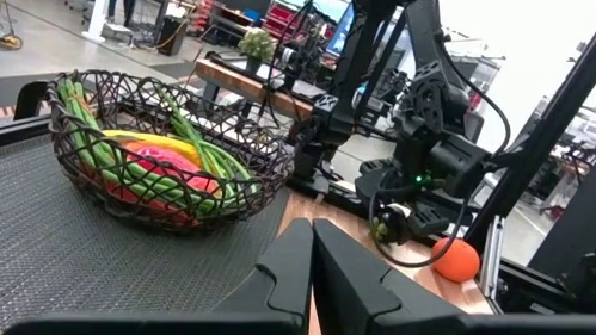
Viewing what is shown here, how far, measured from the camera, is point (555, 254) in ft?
9.95

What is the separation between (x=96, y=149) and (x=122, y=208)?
70 millimetres

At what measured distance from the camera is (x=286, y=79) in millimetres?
1784

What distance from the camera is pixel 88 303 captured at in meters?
0.31

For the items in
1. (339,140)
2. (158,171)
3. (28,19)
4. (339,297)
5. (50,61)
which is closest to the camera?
(339,297)

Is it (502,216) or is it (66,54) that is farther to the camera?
(66,54)

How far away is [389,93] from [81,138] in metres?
2.40

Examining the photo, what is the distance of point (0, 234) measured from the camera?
335mm

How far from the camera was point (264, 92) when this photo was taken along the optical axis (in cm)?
172.4

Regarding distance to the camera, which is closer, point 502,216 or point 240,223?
point 240,223

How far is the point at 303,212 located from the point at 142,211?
30.4cm

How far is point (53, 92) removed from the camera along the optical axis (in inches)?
16.61

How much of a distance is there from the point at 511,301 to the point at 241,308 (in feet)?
2.75

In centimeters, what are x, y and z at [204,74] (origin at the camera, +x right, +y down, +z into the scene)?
(-42.6, -42.4, 174.5)

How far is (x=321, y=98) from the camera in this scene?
28.25 inches

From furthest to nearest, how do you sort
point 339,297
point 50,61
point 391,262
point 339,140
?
point 50,61
point 339,140
point 391,262
point 339,297

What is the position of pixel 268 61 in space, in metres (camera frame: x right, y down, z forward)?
(-0.158, -0.552, 2.009)

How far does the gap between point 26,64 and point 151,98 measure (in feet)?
11.07

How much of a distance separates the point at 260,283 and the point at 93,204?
0.43m

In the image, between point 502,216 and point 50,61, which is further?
point 50,61

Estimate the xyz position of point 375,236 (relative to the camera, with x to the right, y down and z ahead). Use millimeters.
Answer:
(134, 120, 677)

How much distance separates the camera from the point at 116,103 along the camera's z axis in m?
0.58

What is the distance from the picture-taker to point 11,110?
2352mm
